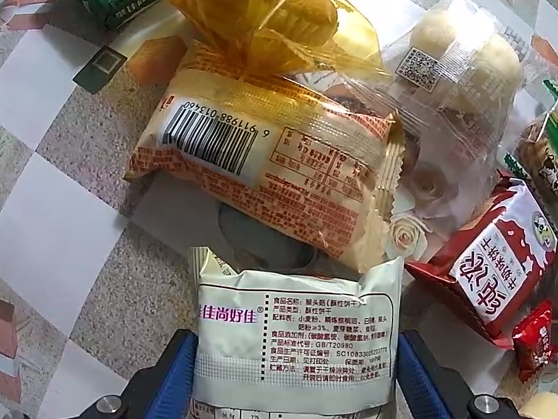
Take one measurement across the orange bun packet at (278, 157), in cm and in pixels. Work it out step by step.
Physical span ~ 5.2 cm
Endpoints: (254, 219), (307, 88)
Span in the image = sqrt((307 - 254)**2 + (219 - 88)**2) = 141 px
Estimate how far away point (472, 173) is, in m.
0.158
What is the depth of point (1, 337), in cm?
12.5
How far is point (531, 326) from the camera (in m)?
0.141
